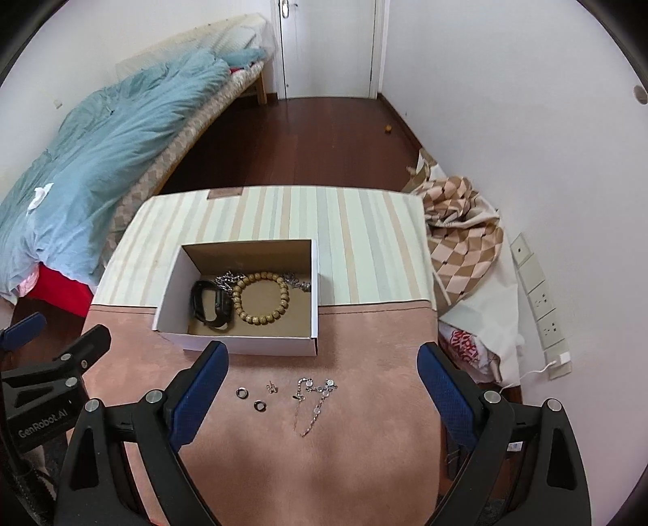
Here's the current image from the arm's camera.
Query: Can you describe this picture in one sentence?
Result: Two dark gripper arms reach over a table holding an open box of jewellery and a few loose silver pieces, with a bed and a door in the background.
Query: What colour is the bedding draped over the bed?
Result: Light blue
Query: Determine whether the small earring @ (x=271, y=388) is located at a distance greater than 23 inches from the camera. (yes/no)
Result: no
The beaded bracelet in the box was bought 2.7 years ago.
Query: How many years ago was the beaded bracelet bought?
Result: The beaded bracelet was bought 2.7 years ago.
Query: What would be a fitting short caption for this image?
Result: Sorting jewellery on a bedroom table
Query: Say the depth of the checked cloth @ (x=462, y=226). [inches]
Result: I'd say 26.6 inches.
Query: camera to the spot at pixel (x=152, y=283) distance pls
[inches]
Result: Close to 13.3 inches.
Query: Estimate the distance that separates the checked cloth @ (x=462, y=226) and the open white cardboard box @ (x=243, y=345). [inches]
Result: Around 27.9 inches.
